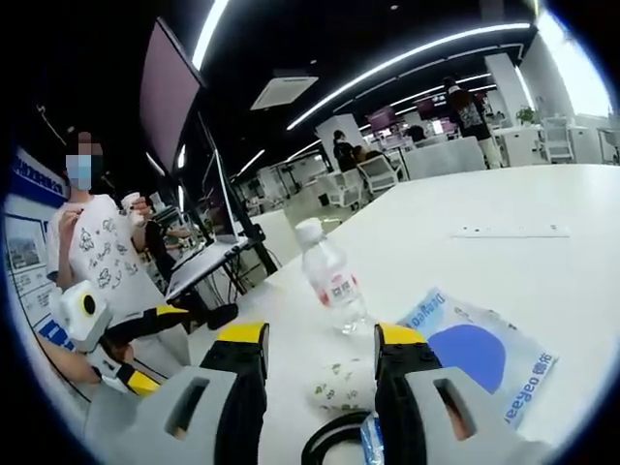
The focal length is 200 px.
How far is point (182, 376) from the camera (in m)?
0.045
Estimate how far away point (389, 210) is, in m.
0.714
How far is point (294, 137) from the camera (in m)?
4.964
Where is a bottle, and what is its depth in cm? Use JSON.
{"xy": [330, 276], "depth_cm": 24.6}
